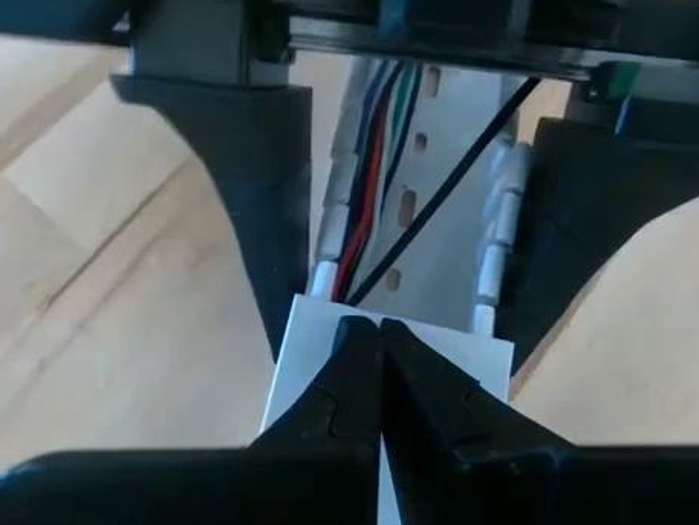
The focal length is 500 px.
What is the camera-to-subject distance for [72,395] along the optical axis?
138 mm

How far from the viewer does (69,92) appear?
0.512 feet

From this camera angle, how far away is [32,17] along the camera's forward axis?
0.238 feet

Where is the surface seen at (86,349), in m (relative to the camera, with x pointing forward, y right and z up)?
(0.141, -0.075, -0.025)

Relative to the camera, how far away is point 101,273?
0.476ft

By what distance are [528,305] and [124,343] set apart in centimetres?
10.9

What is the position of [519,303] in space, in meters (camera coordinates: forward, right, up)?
(0.104, 0.035, -0.008)

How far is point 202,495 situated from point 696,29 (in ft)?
0.293

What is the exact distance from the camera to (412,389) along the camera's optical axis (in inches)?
2.98

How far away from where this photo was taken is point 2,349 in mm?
139

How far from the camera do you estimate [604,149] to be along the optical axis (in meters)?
0.082

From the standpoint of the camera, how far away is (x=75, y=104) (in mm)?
155

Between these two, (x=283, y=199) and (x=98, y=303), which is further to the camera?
(x=98, y=303)

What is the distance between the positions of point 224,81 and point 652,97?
6.6cm

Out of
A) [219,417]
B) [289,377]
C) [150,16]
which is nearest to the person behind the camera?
[150,16]

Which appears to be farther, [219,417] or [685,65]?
[219,417]

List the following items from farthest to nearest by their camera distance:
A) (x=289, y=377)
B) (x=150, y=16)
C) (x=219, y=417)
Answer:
(x=219, y=417) > (x=289, y=377) > (x=150, y=16)

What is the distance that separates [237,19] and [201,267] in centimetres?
8.8

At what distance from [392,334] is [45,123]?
132mm

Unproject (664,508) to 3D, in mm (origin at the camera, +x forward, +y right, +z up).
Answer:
(37, 23, -18)

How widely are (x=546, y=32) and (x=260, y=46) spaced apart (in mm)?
46

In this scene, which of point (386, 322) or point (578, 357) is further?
point (578, 357)

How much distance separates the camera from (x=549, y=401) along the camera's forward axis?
5.73 inches
